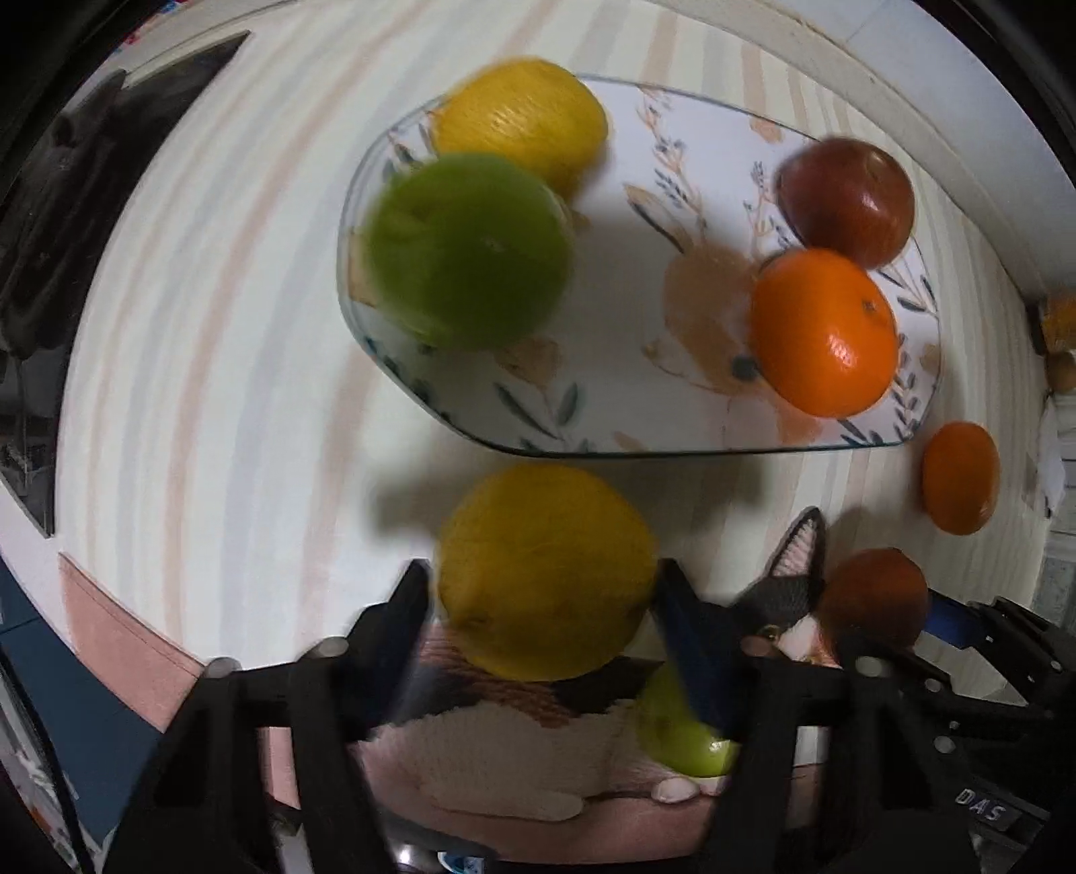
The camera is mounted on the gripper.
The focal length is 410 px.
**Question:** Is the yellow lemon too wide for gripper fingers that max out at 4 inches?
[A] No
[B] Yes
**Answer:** [A] No

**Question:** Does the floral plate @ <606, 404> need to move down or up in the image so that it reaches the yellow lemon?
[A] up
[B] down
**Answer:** [B] down

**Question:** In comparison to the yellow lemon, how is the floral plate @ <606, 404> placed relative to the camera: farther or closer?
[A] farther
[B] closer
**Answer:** [A] farther

